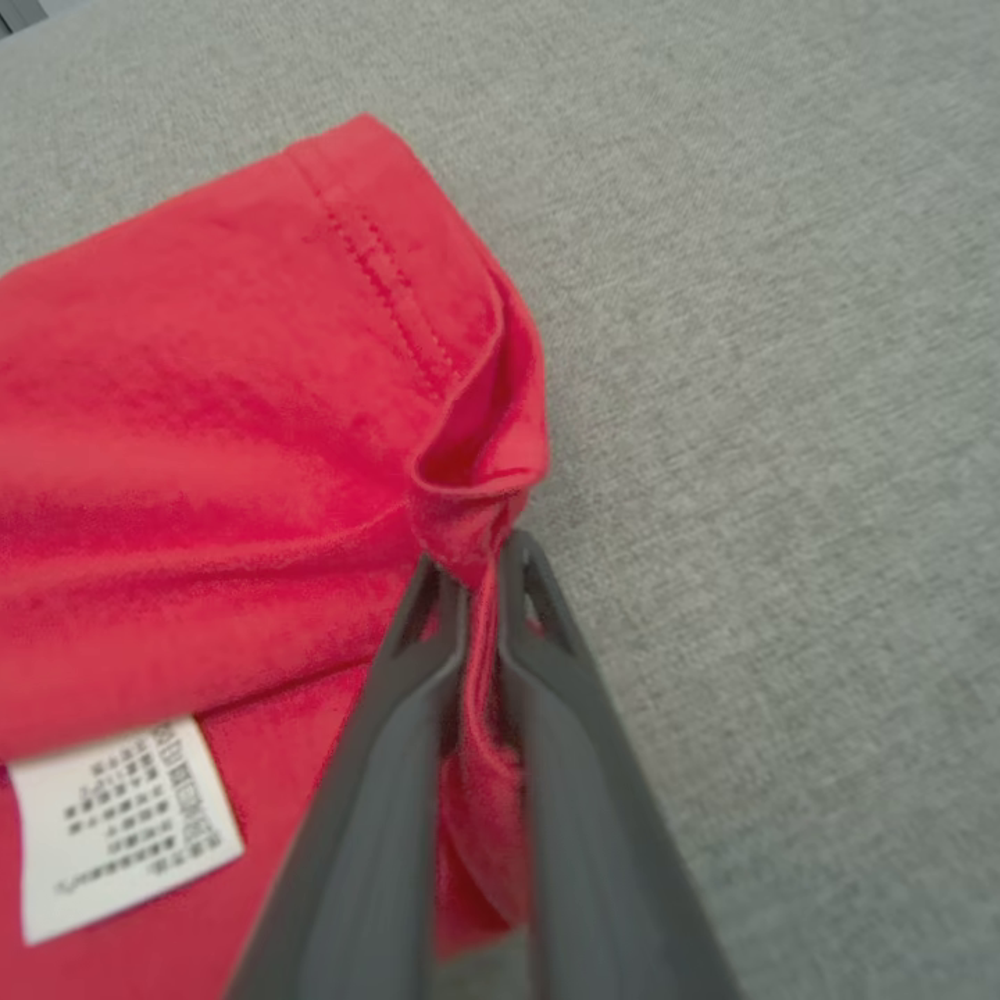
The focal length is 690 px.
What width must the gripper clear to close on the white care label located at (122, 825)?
3.1 centimetres
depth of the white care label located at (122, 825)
9.3 centimetres
